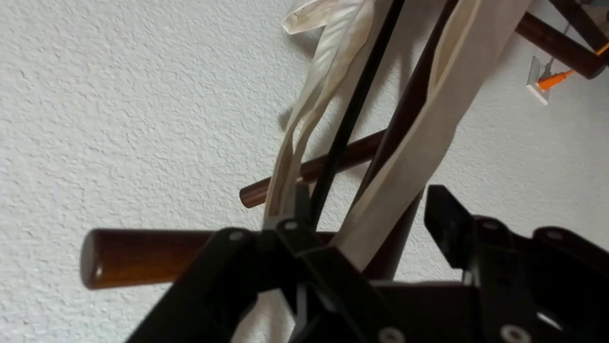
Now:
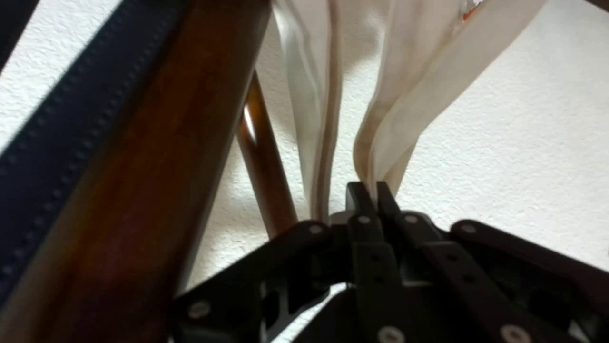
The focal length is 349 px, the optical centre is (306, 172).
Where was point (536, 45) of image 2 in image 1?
[588, 125]
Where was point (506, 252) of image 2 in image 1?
on the gripper
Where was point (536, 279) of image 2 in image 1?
on the gripper
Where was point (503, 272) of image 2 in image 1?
on the gripper
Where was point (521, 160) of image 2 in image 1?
[543, 203]
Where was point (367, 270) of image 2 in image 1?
on the gripper
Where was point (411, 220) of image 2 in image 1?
on the gripper
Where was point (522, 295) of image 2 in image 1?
on the gripper
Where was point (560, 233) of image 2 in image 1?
hidden
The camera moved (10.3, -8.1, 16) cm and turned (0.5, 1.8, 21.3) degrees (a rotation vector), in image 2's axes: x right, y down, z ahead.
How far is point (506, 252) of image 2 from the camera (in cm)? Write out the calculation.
Match in image 1: it moves with the camera, so can't triangulate
Depth ≈ 10.8 cm
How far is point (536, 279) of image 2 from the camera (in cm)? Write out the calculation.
Match in image 1: it moves with the camera, so can't triangulate
Depth ≈ 10.2 cm
